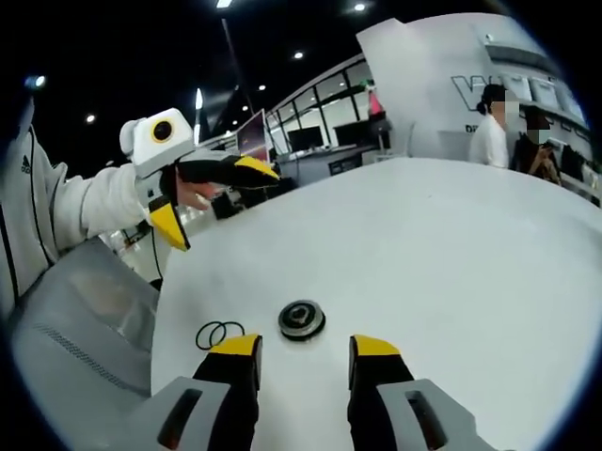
the spot at pixel 415,224 or the spot at pixel 344,378 farther away: The spot at pixel 415,224
3D dist the spot at pixel 447,296 to the spot at pixel 415,224: 16.9 centimeters
range to the spot at pixel 243,293: 25.3 centimeters
the spot at pixel 424,251 camera distance: 23.2 centimeters
the spot at pixel 201,272–the spot at pixel 424,251 distance: 37.2 centimeters
distance from camera to the spot at pixel 255,228: 46.8 centimeters
camera range gap the spot at pixel 201,272 over the spot at pixel 447,296: 17.8 centimeters
point-to-point distance the spot at pixel 243,293–the spot at pixel 255,228: 23.8 centimeters
